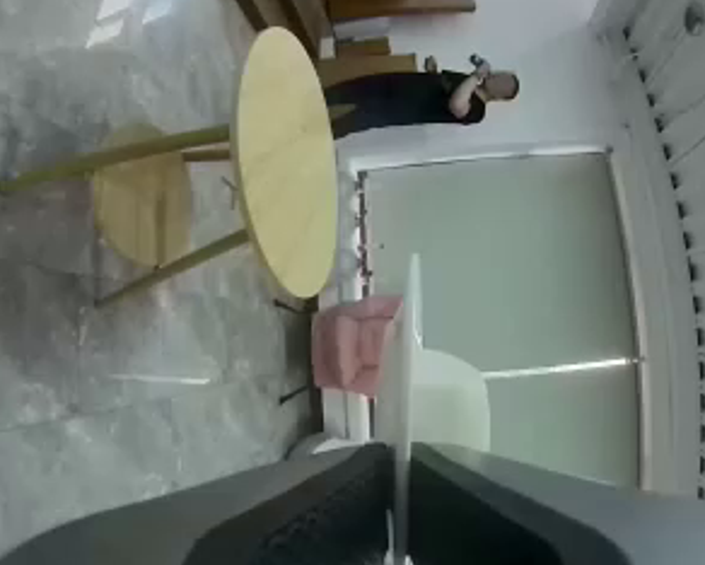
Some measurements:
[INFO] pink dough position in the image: Not in the image
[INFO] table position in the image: column 288, row 158
